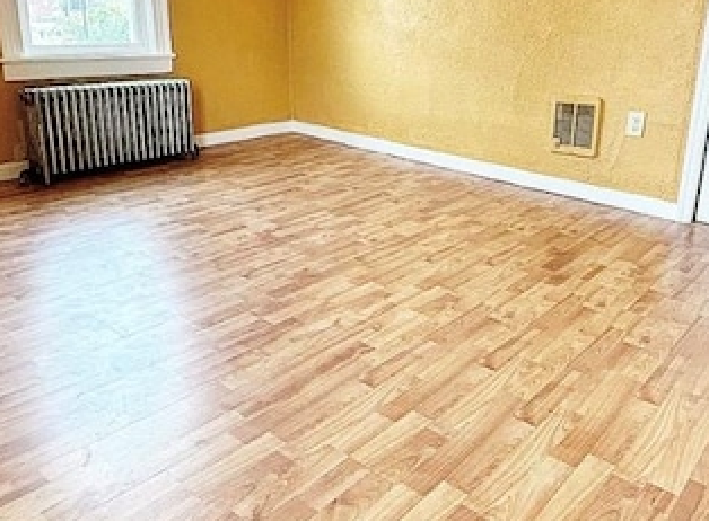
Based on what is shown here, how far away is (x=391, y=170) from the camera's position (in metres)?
3.97

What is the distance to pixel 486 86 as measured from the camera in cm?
367

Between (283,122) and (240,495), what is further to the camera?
(283,122)

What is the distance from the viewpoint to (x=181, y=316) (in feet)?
7.03

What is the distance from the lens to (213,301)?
2251 mm

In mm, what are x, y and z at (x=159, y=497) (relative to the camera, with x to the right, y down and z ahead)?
(-412, 498, 1397)

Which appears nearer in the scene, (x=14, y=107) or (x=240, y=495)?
(x=240, y=495)

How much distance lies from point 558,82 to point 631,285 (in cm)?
146

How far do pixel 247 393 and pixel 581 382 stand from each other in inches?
37.1

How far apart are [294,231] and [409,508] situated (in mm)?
1736

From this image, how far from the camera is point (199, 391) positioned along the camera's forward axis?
5.75 feet

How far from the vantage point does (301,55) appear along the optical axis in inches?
186

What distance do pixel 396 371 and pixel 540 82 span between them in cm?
227

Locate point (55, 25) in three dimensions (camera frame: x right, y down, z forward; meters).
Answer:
(-1.75, -1.39, 3.58)

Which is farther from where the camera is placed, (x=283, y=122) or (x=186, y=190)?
(x=283, y=122)

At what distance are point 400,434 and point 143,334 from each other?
93 cm

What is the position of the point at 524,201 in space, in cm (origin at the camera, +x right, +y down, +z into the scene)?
(96, -34, 337)

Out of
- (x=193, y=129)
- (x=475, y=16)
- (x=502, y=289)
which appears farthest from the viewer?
(x=193, y=129)

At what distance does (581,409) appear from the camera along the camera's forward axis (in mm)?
1662

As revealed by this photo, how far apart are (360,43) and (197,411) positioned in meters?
3.33

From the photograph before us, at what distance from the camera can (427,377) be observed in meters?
1.81

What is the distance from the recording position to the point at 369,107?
441cm

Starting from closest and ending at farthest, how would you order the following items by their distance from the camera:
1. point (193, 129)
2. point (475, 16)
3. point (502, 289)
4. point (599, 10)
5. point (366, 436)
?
point (366, 436)
point (502, 289)
point (599, 10)
point (475, 16)
point (193, 129)
